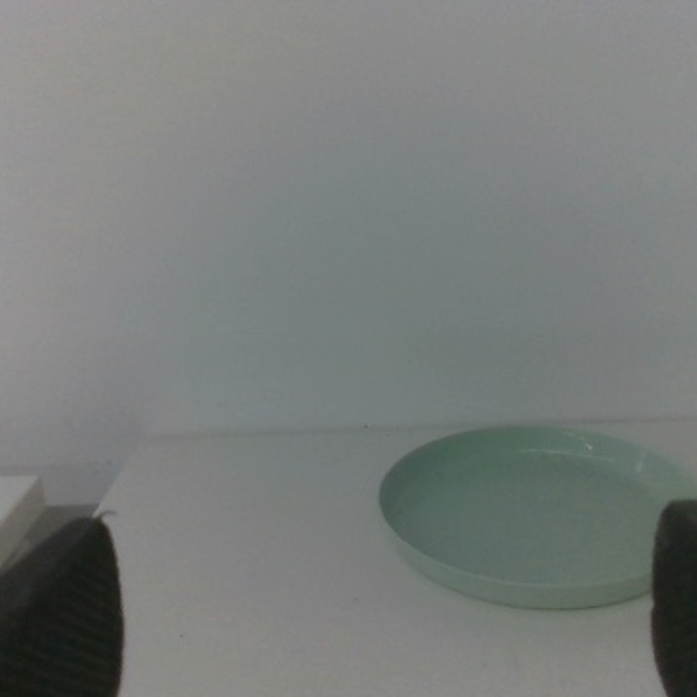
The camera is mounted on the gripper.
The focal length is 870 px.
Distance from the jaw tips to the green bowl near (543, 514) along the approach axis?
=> 343 mm
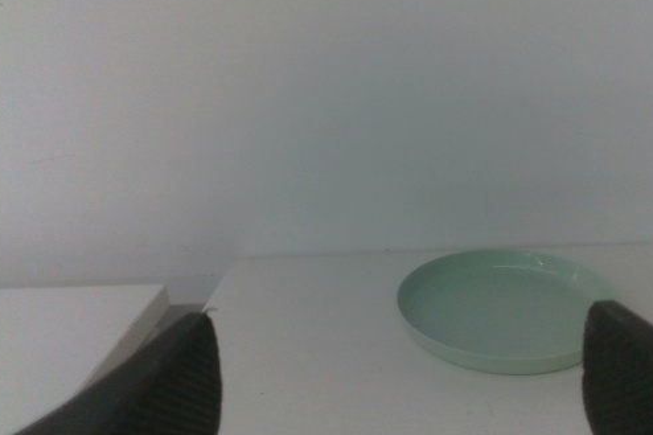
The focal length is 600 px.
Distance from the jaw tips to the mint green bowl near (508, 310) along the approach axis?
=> 342 mm
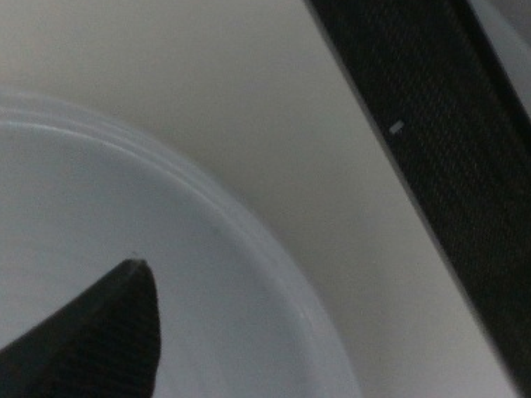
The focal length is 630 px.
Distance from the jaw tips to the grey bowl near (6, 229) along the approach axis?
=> 48 mm
